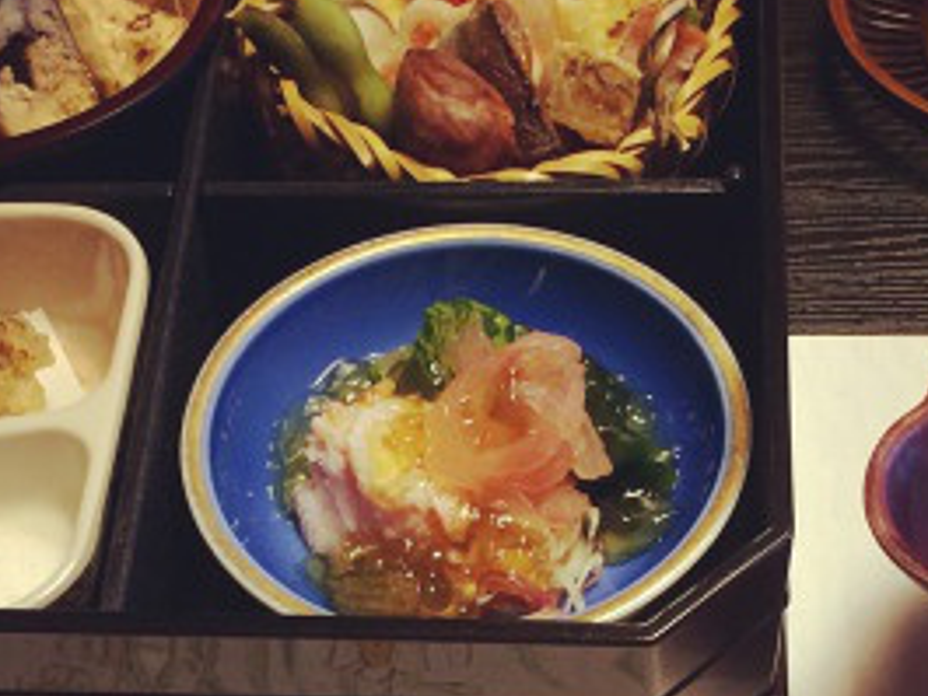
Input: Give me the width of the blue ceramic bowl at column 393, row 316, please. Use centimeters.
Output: Something like 11.0cm.
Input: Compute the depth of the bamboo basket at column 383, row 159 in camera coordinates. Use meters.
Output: Roughly 0.508m from the viewpoint.
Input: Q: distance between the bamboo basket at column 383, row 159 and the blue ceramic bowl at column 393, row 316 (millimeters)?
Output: 32mm
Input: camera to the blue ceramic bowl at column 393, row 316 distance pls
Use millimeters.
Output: Depth: 516mm.
